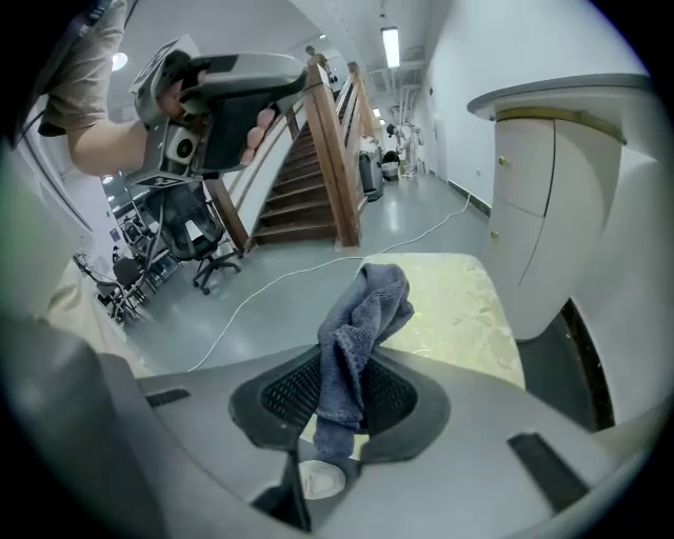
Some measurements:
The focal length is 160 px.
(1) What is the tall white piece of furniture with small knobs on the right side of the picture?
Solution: A white cabinet
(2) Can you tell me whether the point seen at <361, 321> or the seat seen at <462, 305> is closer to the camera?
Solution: The point seen at <361, 321>.
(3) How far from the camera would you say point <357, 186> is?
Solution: ~175 cm.
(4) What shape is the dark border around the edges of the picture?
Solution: Roughly circular, like a fisheye view
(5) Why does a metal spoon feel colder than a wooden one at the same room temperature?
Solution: Metal conducts heat away from your hand faster than wood does.
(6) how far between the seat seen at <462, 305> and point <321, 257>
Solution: ~113 cm.
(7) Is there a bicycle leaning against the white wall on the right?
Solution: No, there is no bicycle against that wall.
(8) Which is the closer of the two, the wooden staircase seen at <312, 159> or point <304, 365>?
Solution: Point <304, 365>.
